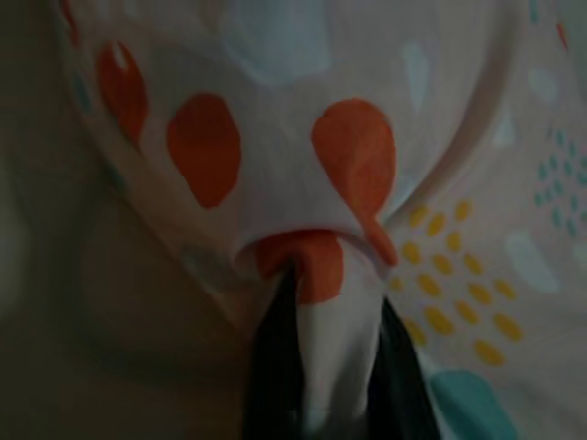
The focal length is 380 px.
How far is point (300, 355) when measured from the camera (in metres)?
0.067

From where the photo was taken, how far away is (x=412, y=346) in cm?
7.0

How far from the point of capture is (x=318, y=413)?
64 millimetres

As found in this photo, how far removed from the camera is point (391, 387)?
64mm

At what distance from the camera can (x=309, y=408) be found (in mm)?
63

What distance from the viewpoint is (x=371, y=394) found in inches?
2.57

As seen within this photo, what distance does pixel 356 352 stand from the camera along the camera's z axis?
6.8 cm

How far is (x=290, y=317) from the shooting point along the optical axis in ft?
0.232
